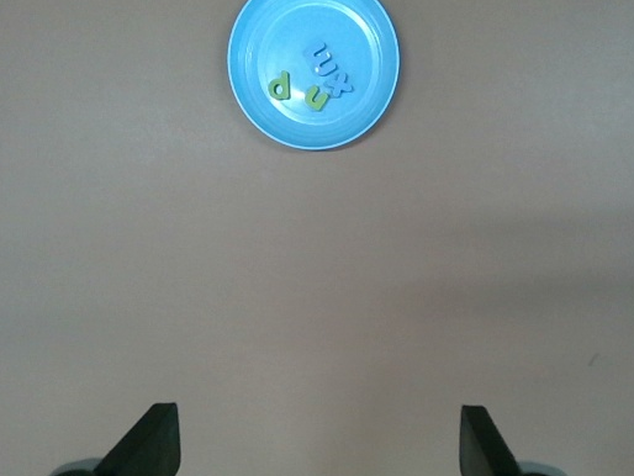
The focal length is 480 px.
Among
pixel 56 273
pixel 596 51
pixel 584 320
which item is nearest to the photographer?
pixel 596 51

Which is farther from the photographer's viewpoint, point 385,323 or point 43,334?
point 43,334

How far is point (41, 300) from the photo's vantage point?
0.657 m

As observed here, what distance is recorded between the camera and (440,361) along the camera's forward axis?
2.052ft

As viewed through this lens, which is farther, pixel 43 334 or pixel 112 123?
pixel 43 334

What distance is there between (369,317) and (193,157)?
0.304 meters

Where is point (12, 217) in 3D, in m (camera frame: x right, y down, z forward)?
(-0.392, -0.026, 0.643)

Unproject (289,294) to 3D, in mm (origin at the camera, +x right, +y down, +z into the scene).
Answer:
(-35, 74, 628)

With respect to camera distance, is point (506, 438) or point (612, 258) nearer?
point (612, 258)

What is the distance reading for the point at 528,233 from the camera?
1.941 ft

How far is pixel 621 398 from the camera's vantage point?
2.011 feet

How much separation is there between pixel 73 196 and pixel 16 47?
18.8cm

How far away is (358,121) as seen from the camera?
0.573 metres

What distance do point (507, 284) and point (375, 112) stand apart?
27.6 centimetres

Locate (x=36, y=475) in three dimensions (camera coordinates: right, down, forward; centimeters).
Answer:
(-40.1, 34.1, 69.9)

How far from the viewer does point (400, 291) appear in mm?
616

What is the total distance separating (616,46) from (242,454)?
2.348 ft

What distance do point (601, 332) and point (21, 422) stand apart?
0.806 metres

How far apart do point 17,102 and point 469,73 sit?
55.7 cm

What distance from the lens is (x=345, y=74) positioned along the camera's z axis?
1.883ft

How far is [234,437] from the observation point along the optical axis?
0.666 m

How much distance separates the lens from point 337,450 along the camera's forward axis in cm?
65.7

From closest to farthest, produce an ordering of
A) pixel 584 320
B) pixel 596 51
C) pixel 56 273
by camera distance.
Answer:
pixel 596 51, pixel 584 320, pixel 56 273
